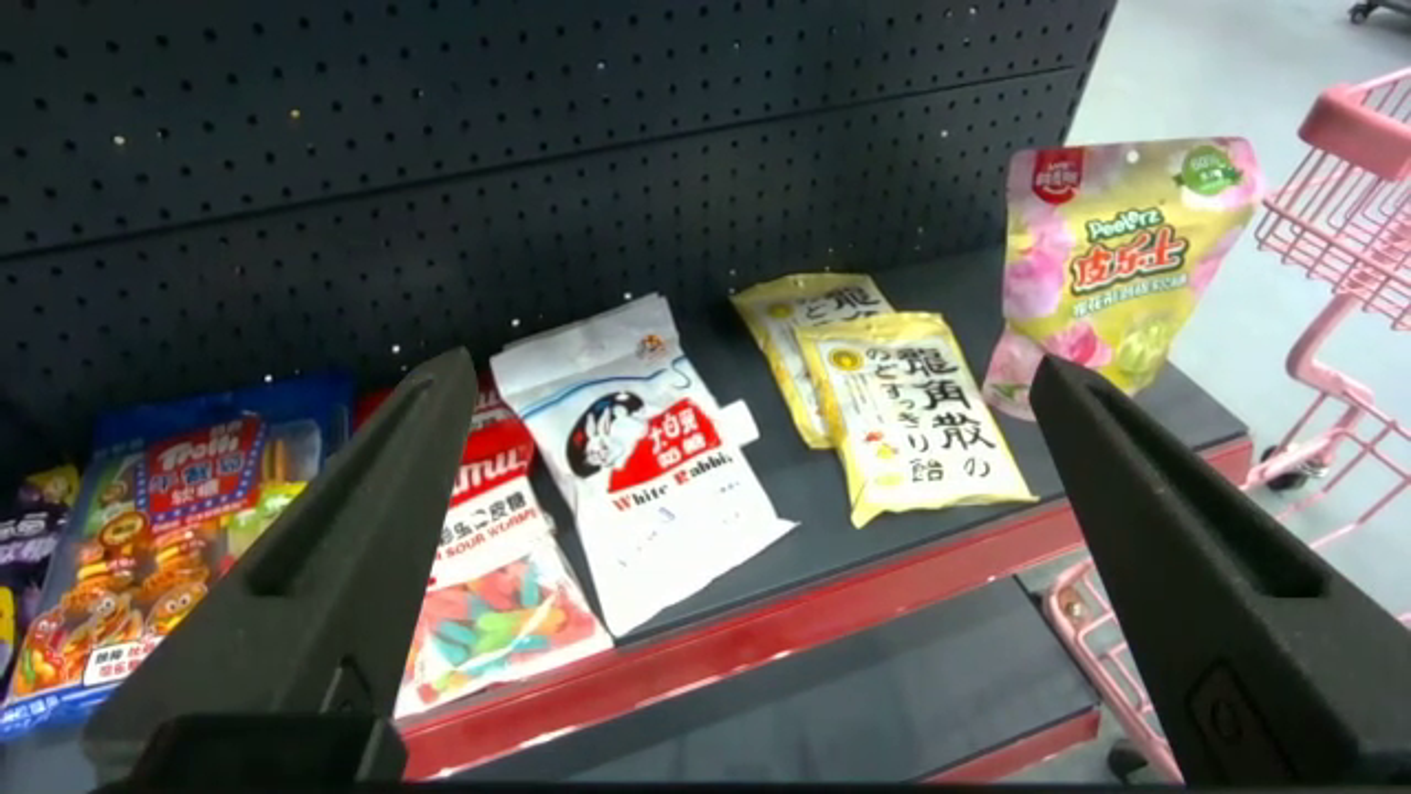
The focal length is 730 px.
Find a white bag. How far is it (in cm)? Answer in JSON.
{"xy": [609, 398], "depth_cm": 50.2}
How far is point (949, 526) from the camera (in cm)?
48.8
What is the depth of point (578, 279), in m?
0.577
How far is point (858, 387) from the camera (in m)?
0.537
